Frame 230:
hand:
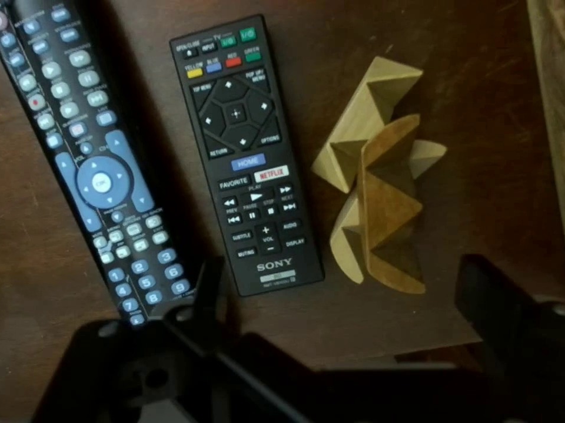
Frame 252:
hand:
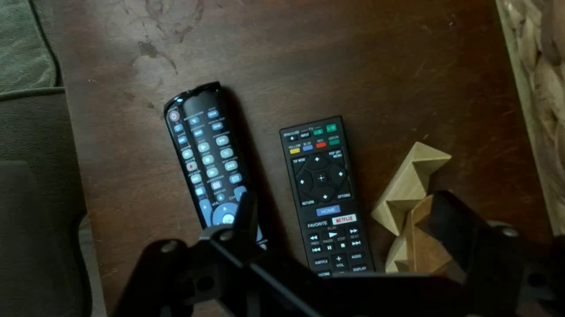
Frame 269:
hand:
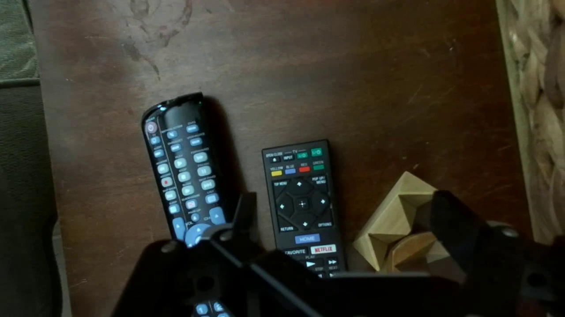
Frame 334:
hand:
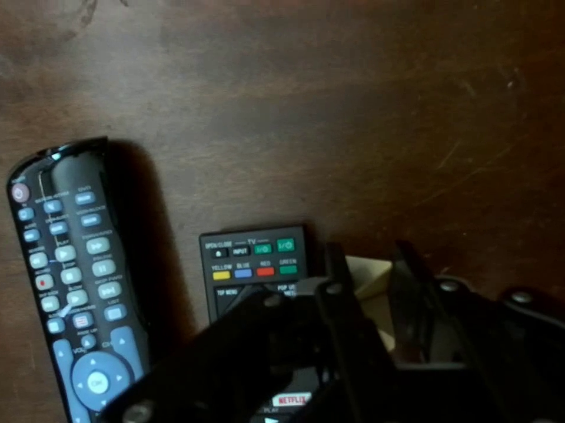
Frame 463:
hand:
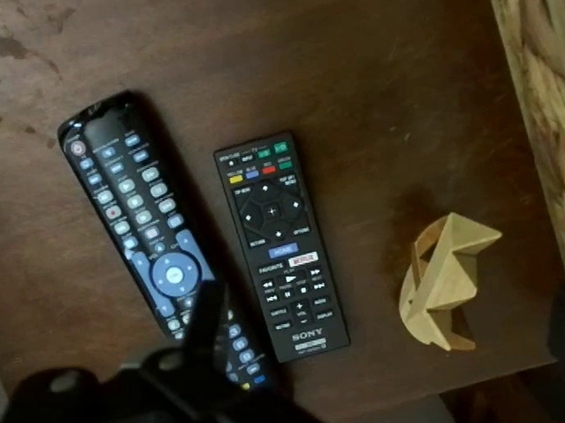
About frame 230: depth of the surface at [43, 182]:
23.2 centimetres
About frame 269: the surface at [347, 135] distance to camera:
22.5 centimetres
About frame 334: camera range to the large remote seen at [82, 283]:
18.0 centimetres
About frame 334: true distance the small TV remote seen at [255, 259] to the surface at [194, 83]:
8.4 centimetres
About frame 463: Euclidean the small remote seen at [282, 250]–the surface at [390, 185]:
7.3 centimetres
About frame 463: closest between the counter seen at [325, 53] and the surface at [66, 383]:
the surface at [66, 383]
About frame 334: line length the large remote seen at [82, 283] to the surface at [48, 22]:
12.3 centimetres
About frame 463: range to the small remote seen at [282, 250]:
33.6 centimetres
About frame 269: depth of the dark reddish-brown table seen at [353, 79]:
22.3 centimetres
